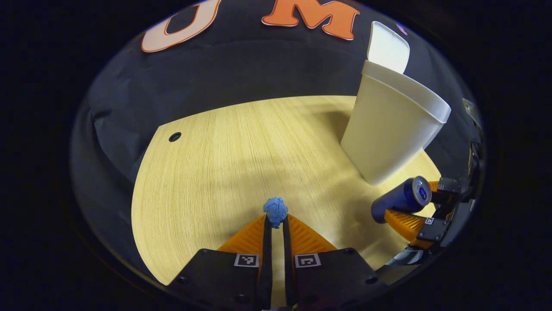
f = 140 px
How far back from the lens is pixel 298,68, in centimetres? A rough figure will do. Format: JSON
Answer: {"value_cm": 35}
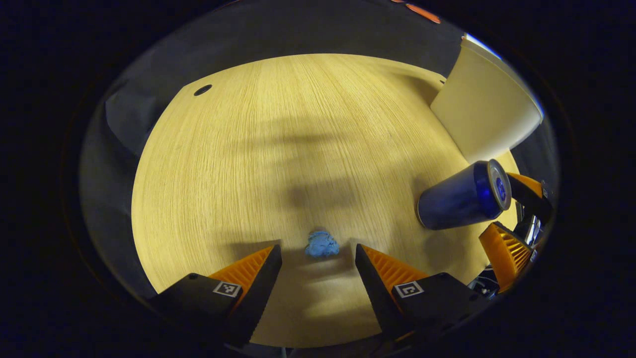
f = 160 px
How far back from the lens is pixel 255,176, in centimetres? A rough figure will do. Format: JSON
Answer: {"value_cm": 18}
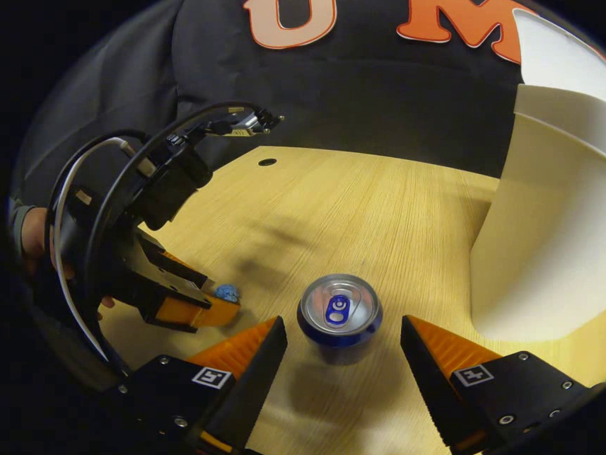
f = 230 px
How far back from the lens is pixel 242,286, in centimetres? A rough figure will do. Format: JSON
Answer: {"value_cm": 29}
